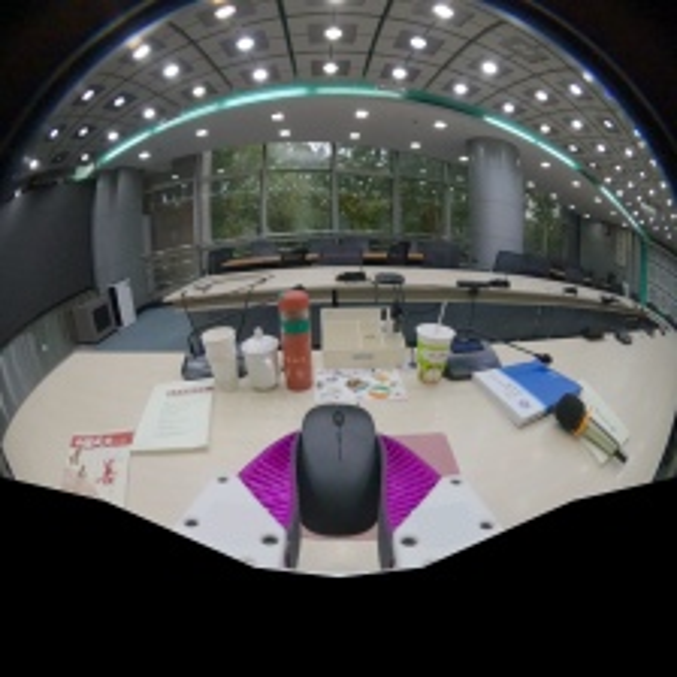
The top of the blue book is 0.029 m above the tabletop.
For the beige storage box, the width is 0.217 m.
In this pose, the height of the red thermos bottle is 0.216 m.
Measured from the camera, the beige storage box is 0.723 m away.
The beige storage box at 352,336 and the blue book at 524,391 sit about 0.480 m from each other.
